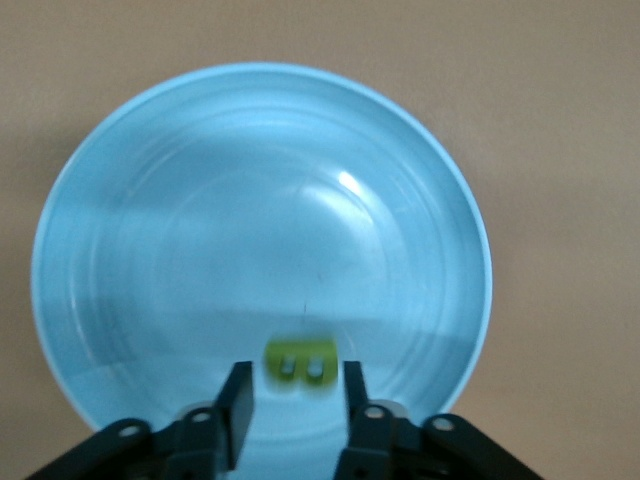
Operator: Am I to the right of the blue plate seen at column 252, row 204, meaning I should slide left? Reply YES or NO.
Robot: YES
Operator: To get the blue plate seen at column 252, row 204 straight ahead of the gripper, up or down in its camera view?
Robot: up
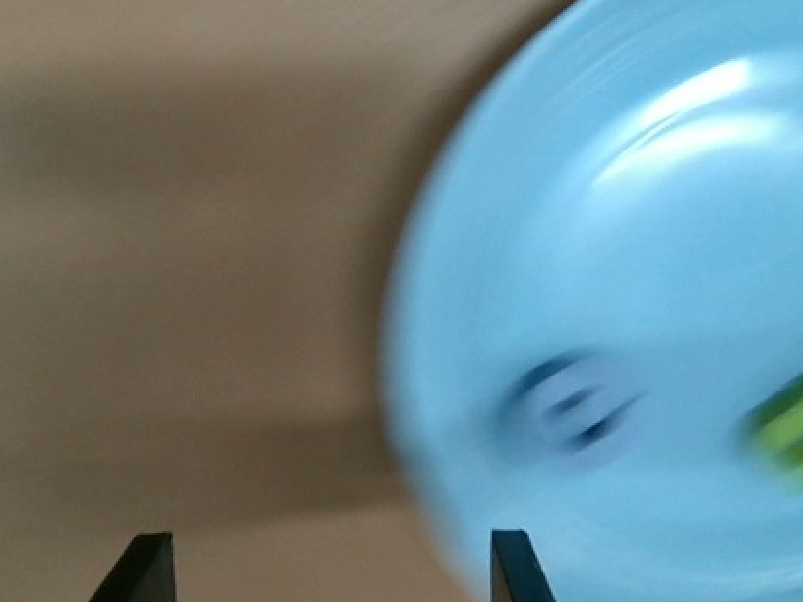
Operator: Am I to the right of the blue plate seen at column 697, row 319, meaning I should slide left? Reply YES or NO.
Robot: NO
Operator: To get the blue plate seen at column 697, row 319 straight ahead of the gripper, up or down in its camera view?
Robot: up
